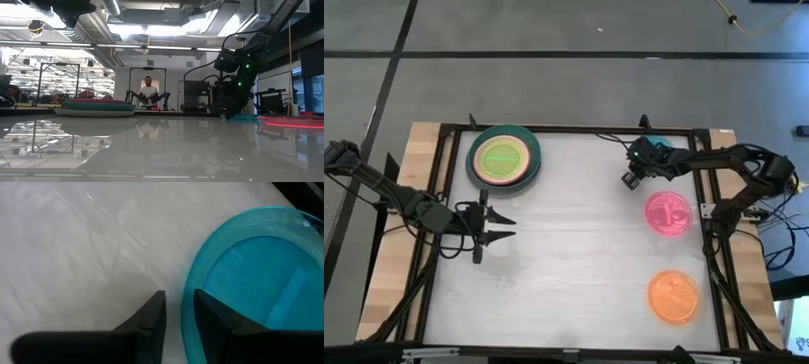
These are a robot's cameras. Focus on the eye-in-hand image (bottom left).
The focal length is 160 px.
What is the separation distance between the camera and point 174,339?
0.359ft

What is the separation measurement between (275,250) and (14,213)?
18.5 centimetres

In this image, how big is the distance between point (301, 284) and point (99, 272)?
15.6cm

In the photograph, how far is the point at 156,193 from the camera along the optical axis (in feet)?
0.396

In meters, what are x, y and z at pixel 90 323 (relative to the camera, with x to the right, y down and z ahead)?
(-0.044, 0.031, 0.102)

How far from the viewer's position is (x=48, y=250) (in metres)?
0.101

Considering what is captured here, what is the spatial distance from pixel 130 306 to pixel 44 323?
0.168 ft

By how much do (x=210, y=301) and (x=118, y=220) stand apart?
0.261 ft

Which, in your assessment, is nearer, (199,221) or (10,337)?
(10,337)

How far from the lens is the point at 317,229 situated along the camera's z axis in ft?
0.453

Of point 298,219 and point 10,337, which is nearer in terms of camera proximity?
point 10,337

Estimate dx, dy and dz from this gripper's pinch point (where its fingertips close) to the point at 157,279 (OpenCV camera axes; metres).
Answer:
(-0.013, -0.014, 0.005)

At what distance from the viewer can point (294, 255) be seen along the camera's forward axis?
0.439 ft

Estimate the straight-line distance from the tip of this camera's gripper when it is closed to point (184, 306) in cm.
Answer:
0.8

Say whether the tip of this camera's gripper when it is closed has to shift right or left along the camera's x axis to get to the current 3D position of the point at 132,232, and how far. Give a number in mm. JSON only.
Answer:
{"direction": "left", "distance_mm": 30}

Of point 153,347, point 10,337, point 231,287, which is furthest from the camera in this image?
point 231,287

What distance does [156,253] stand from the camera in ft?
0.381

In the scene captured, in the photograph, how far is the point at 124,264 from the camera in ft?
0.362

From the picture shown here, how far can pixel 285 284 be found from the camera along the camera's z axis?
12.9 centimetres

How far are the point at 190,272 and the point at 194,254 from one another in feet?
0.047

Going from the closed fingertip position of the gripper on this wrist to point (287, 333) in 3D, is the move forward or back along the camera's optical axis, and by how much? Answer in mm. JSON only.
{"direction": "back", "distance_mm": 73}

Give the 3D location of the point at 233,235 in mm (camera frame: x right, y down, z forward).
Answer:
(55, -29, 125)

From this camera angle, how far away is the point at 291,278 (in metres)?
0.131

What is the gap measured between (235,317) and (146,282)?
0.061 metres

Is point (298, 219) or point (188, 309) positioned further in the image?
point (298, 219)

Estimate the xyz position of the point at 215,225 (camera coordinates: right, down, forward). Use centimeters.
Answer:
(4.3, -3.8, 12.8)

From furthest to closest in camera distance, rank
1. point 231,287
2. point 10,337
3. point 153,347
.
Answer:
point 231,287
point 10,337
point 153,347
